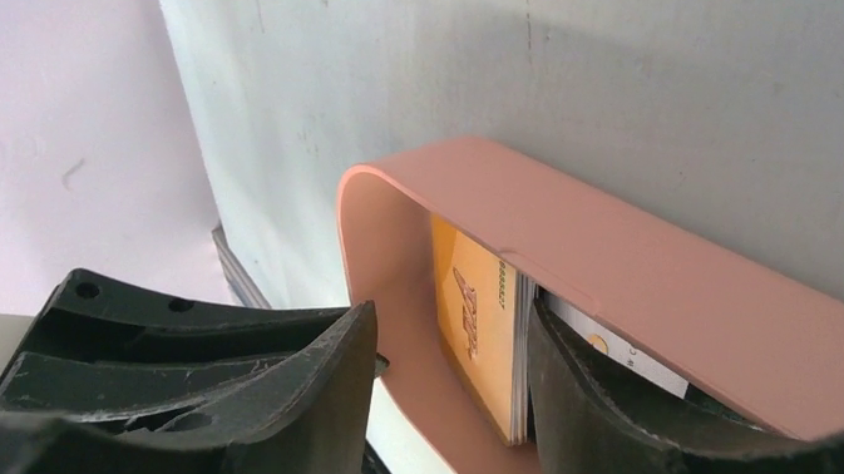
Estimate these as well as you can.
does the tool need to go right to center on the salmon-pink oval plastic tray seen at (818,370)
Yes.
